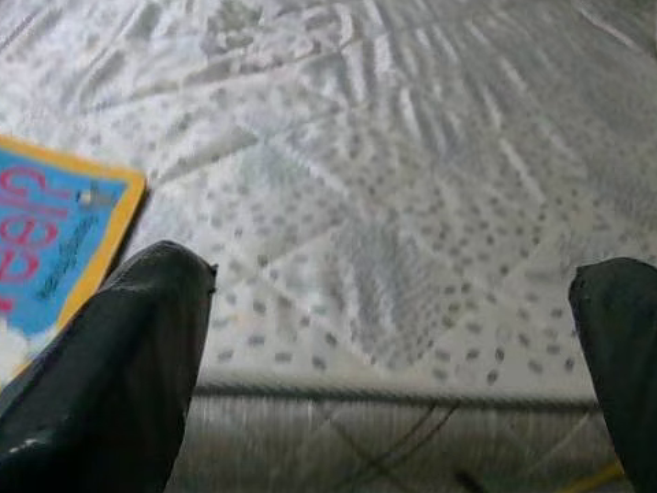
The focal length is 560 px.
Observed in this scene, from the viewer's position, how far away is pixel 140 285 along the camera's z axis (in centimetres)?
7.8

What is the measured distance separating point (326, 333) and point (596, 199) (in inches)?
11.21

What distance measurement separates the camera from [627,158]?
0.522 metres

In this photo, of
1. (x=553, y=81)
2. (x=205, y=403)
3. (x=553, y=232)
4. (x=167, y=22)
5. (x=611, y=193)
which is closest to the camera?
(x=205, y=403)

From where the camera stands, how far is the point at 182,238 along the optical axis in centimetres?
33.4

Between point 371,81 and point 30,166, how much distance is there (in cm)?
31.8

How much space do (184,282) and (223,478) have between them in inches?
8.41

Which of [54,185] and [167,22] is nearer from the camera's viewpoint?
[54,185]

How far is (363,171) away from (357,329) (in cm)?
15.4

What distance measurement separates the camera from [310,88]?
1.654ft

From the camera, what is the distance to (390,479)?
0.931 feet

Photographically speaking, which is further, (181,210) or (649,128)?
(649,128)

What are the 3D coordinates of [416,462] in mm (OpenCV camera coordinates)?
(46, 112, 282)

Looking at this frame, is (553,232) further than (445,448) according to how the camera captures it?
Yes

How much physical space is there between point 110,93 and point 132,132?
5.8 centimetres

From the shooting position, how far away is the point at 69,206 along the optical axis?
32.8cm

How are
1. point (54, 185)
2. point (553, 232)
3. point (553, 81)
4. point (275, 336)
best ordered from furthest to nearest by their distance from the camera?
point (553, 81), point (553, 232), point (54, 185), point (275, 336)

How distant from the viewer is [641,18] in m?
0.932

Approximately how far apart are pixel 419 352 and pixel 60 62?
38.2cm

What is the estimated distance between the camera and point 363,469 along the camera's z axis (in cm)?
27.8

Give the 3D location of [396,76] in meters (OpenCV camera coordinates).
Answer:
(0.070, -0.173, 0.557)

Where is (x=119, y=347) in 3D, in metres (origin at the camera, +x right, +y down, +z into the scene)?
(-0.024, 0.012, 0.065)

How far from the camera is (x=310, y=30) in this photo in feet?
1.995
